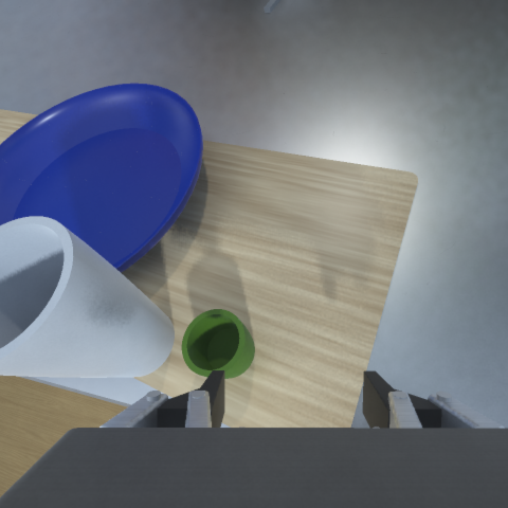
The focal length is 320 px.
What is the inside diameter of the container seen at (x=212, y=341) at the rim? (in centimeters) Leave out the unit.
3.0
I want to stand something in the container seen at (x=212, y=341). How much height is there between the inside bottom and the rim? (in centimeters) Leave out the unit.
2.4
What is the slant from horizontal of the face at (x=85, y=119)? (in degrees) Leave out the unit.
36
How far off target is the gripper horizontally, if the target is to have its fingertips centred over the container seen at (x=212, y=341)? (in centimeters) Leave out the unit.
5.5
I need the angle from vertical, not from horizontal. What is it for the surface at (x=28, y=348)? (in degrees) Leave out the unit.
3
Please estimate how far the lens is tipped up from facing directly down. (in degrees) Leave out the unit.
32
